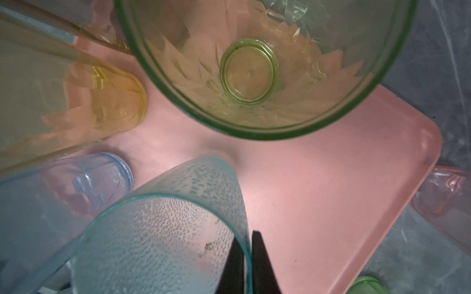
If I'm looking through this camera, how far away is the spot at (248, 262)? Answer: 2.9in
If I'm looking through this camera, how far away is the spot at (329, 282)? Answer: 8.9in
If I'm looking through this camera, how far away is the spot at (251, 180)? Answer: 7.9in
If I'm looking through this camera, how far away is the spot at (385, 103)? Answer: 7.2in
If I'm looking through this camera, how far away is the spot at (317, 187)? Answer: 8.0in
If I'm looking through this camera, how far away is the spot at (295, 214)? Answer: 8.2in
